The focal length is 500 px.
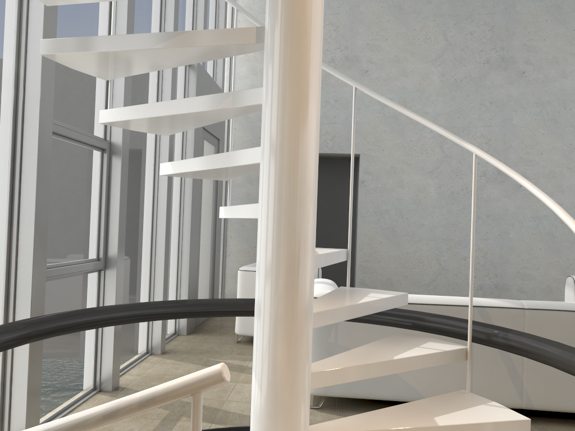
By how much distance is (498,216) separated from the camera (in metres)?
6.55

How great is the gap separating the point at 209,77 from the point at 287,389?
439cm

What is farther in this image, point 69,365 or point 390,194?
point 390,194

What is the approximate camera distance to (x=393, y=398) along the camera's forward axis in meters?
2.96

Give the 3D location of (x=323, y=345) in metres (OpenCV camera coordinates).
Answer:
(0.22, 0.79, 3.01)

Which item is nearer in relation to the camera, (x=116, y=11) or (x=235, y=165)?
(x=235, y=165)

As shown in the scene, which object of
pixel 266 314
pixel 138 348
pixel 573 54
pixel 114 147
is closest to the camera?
pixel 266 314

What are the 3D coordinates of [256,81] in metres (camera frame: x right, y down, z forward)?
(-0.42, -1.86, 6.87)

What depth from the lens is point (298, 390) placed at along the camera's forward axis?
161 centimetres

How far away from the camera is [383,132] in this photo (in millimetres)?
6704

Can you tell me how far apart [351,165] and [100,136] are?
165 cm

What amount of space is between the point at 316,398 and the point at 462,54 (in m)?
5.22

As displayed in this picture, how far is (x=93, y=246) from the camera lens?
3.13 metres

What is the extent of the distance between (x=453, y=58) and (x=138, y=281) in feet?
16.6

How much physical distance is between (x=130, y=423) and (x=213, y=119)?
1.76 m

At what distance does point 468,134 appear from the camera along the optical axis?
660 centimetres

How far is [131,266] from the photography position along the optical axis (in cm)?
374

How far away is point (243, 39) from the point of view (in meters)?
1.73

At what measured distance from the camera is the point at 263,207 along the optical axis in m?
1.64

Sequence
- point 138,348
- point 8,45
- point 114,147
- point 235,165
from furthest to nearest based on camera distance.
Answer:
1. point 138,348
2. point 114,147
3. point 8,45
4. point 235,165

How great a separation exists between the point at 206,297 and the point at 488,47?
487 cm

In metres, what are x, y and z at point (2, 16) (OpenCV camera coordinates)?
(-1.27, -0.89, 2.22)

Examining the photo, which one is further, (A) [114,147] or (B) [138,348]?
(B) [138,348]
